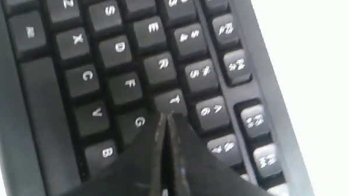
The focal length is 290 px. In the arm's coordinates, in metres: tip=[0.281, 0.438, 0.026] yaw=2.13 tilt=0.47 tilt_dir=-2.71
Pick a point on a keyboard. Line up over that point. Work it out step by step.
Keyboard: at (106, 17)
Where the gripper would land: (162, 141)
Offset right in the picture ≈ -0.029 m
Offset up in the picture ≈ 0.062 m
Picture right, in the arm's axes = (cos(yaw), sin(yaw)) = (cos(2.13), sin(2.13)) = (-0.531, 0.848)
Picture up, in the arm's axes = (-sin(yaw), cos(yaw)) = (-0.848, -0.531)
Move = offset right * picture right + offset up * picture up = -0.029 * (-0.531, 0.848) + 0.062 * (-0.848, -0.531) = (-0.037, -0.058) m
New position = tip + move = (0.281, 0.438) + (-0.037, -0.058) = (0.244, 0.380) m
Length of the move = sqrt((-0.037)^2 + (-0.058)^2) = 0.069 m
Already lined up (within 0.02 m)? 0.069 >= 0.02, so no
